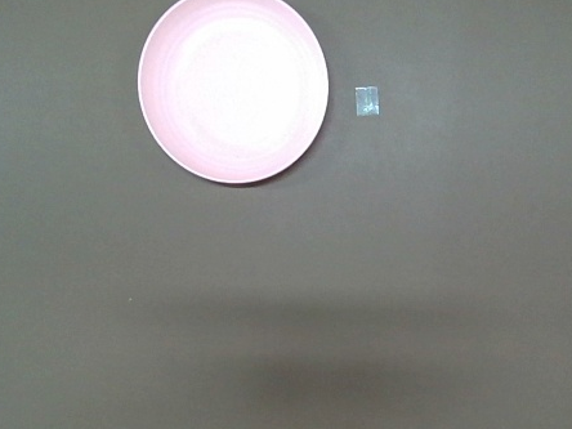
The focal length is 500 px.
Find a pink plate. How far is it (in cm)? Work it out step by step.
Position in the image: (233, 83)
Opposite edges: (163, 14), (302, 153)
Span in pixels = √((302 - 163)² + (153 - 14)²) = 197 px
Real span ≈ 19.9 cm
Distance = focal length × real span / span in pixels = 500 × 19.9 / 197 = 50.5 cm
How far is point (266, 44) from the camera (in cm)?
52.2
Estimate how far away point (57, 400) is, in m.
0.590
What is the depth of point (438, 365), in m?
0.579
